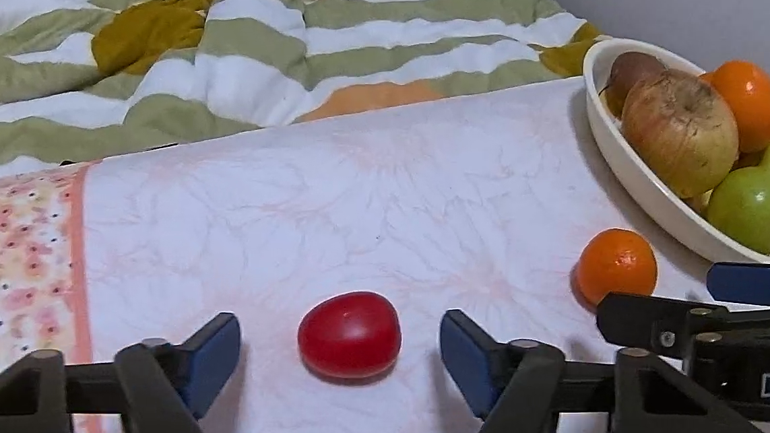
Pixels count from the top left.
<question>How wide is the red cherry tomato where the fingers would close on it?</question>
<answer>about 1.3 inches</answer>
<question>the red cherry tomato vs the apple at pixel (749, 203), which is further away</question>
<answer>the apple</answer>
